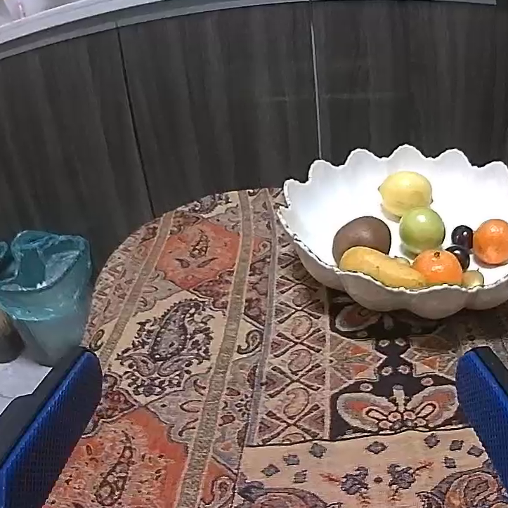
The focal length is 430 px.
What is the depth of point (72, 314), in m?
0.92
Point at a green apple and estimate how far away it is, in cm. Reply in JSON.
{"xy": [421, 230], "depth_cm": 40.4}
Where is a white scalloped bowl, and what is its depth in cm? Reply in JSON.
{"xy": [495, 288], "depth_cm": 29.1}
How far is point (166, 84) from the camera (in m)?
0.84
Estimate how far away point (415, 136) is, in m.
0.89
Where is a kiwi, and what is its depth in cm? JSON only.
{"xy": [361, 237], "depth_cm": 38.1}
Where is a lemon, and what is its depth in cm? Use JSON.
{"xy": [406, 192], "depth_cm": 46.3}
